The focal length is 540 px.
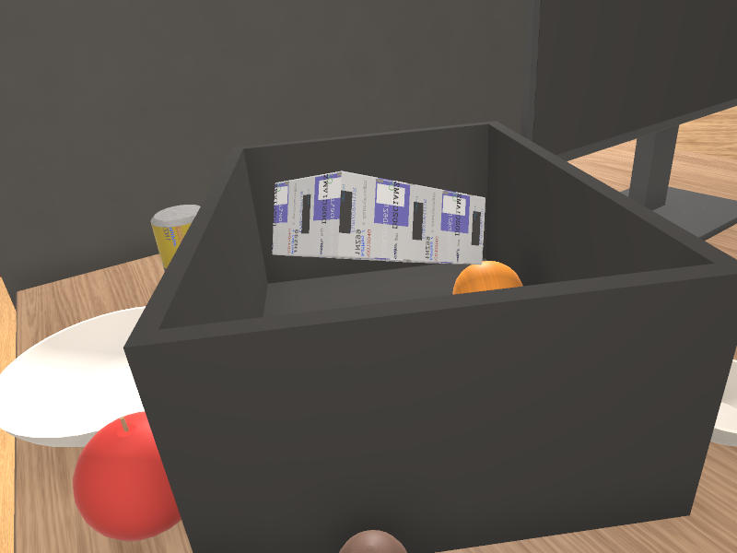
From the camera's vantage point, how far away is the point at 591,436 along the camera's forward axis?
295 mm

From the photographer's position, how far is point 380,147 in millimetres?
602

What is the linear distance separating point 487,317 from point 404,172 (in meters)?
0.390

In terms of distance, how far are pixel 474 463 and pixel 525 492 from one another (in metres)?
0.042

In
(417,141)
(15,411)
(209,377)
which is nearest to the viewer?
(209,377)

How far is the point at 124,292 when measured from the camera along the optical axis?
0.678 m

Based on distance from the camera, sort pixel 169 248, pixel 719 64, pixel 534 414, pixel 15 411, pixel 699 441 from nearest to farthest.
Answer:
pixel 534 414 → pixel 699 441 → pixel 15 411 → pixel 169 248 → pixel 719 64

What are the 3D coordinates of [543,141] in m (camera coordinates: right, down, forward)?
(0.183, -0.141, 0.559)

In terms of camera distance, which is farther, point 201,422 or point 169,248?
point 169,248

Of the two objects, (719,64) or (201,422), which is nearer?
(201,422)

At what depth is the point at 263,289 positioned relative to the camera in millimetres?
621

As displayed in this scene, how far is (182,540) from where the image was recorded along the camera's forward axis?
1.136 feet

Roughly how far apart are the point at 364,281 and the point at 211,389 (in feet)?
1.313

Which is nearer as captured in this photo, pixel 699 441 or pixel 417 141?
pixel 699 441

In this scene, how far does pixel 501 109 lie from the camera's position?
3.407 ft

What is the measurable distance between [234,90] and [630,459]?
2.250 ft

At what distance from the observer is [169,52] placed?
710 millimetres

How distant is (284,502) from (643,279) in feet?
0.721

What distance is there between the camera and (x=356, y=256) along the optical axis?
40.8 centimetres

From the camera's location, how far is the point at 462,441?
0.287 metres

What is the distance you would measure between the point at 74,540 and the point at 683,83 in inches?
31.15

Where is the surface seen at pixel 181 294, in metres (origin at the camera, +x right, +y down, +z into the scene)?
(-0.103, 0.010, 0.297)

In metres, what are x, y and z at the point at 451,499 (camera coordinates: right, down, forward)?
(0.048, 0.127, 0.306)
